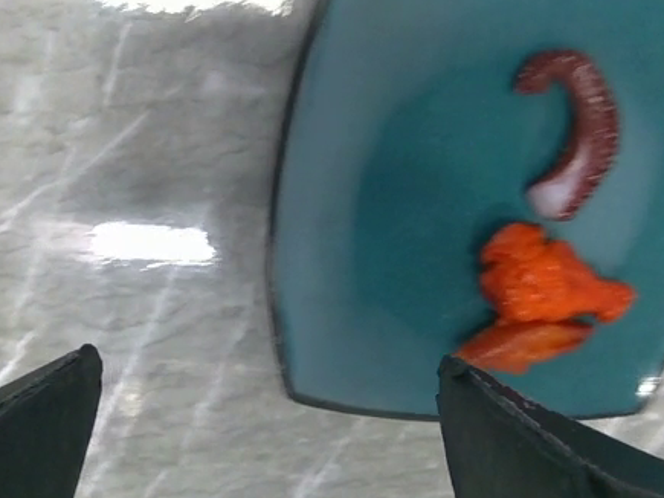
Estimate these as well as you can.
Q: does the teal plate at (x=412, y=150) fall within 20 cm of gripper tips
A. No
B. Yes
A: B. Yes
